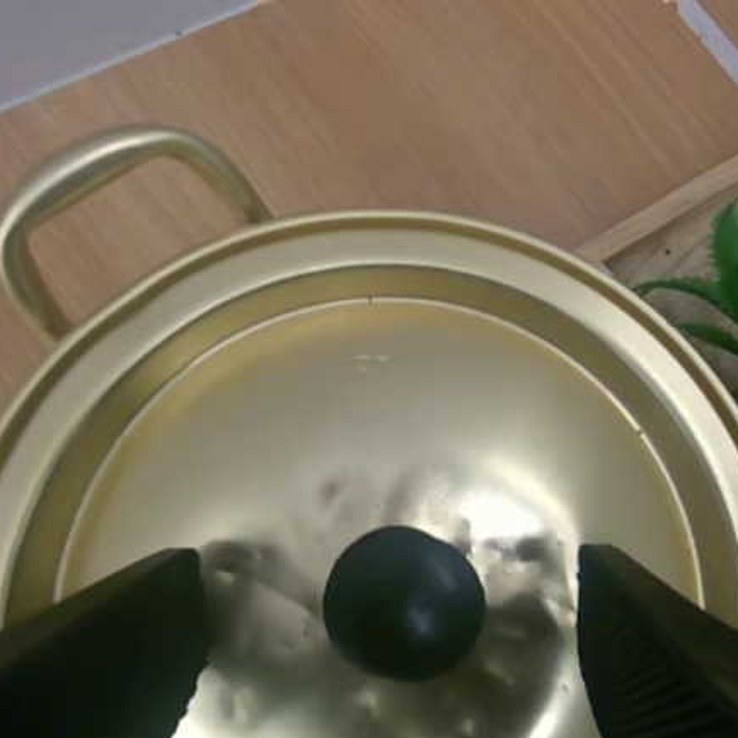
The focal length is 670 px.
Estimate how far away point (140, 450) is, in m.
0.14
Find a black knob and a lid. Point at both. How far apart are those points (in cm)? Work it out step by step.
Black knob: pixel (404, 600), depth: about 10.4 cm
Lid: pixel (317, 382), depth: about 14.4 cm
Gap across the image: about 4.2 cm
Depth gap = 14.4 - 10.4 = 4.0 cm
Total distance = sqrt(gap across the image^2 + depth gap^2) = sqrt(4.2^2 + 4.0^2) = 5.8 cm
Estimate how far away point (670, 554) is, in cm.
14.5
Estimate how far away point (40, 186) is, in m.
0.12
